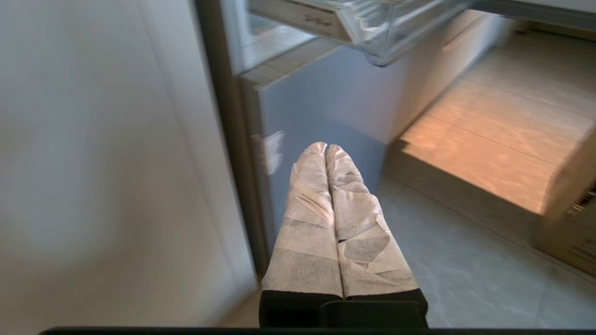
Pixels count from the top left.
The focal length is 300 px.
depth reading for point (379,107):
916 mm.
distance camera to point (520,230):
1215 mm.
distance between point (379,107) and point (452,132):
940 mm.
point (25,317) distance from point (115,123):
322 mm.
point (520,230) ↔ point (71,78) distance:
1487 mm.
